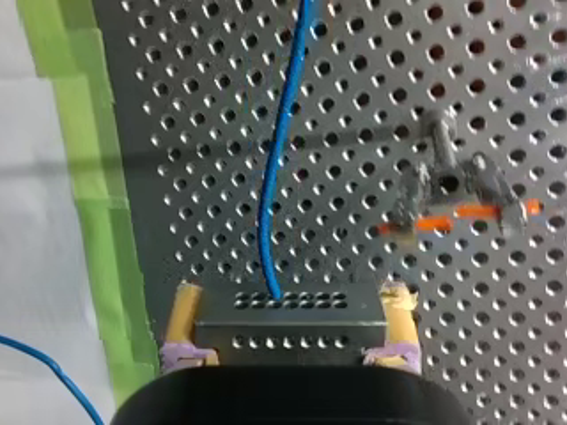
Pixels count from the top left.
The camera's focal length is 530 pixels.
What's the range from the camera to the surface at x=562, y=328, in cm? 31.5 cm
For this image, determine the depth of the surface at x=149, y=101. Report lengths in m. 0.331 m
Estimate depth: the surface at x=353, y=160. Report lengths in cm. 31.3 cm
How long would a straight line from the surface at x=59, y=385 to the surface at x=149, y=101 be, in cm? 24.7 cm
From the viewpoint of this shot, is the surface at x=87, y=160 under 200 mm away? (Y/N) N
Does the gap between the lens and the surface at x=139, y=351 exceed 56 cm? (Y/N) N
